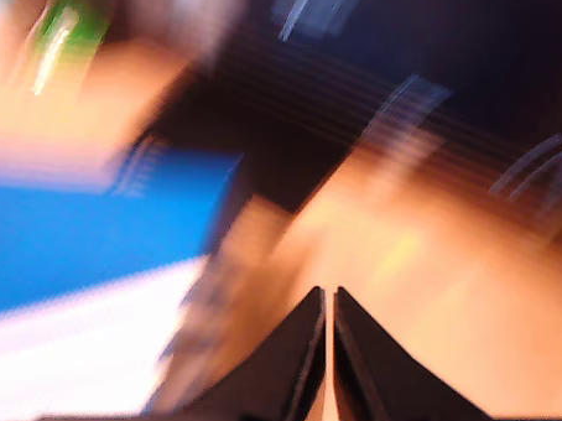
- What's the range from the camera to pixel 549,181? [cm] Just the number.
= 30.3
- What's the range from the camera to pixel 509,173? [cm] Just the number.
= 31.5
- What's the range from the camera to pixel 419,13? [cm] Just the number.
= 28.9
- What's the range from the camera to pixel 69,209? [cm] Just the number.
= 35.5
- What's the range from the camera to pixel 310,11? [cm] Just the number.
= 33.3
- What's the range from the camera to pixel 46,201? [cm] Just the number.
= 36.0
